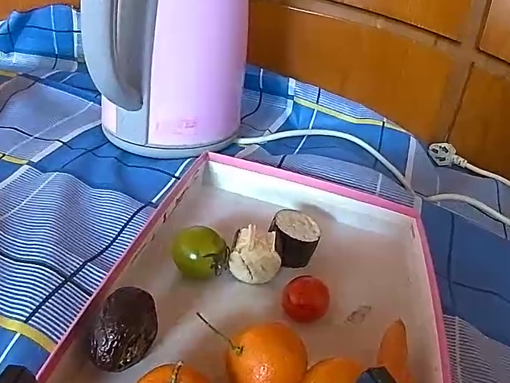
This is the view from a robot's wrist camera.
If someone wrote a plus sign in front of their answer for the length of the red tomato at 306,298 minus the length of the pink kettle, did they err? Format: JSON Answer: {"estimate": "yes"}
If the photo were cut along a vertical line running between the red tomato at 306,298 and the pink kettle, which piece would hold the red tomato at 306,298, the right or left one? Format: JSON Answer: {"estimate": "right"}
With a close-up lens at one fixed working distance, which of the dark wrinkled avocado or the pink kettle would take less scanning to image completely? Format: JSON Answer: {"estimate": "the dark wrinkled avocado"}
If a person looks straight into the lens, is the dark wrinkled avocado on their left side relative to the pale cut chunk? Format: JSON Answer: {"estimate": "no"}
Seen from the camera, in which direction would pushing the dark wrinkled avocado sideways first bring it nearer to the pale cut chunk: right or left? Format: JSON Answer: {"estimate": "right"}
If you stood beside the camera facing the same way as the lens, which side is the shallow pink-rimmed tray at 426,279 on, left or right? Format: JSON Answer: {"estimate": "right"}
